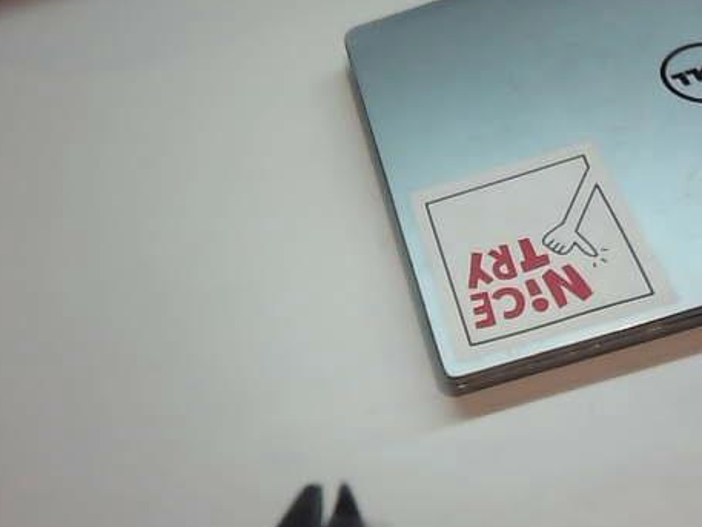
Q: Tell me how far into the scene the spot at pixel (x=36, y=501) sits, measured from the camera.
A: 31.4 centimeters
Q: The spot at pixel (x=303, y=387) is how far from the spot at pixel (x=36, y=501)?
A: 12.3 centimeters
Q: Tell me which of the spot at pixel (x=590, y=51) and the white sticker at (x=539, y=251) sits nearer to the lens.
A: the white sticker at (x=539, y=251)
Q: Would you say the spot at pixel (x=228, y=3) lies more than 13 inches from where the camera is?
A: yes
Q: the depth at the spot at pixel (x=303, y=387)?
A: 31.0 centimeters
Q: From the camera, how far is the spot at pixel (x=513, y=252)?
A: 29.5 centimeters
